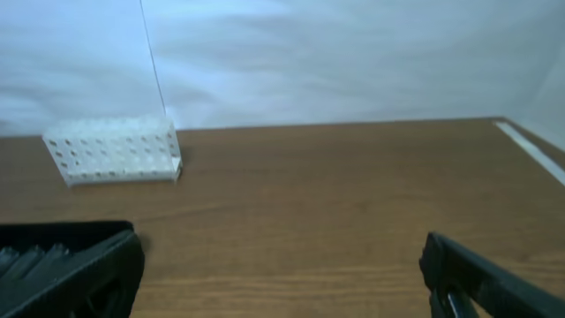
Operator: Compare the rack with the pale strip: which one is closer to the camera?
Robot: The rack
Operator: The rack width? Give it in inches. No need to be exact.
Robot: 4 inches
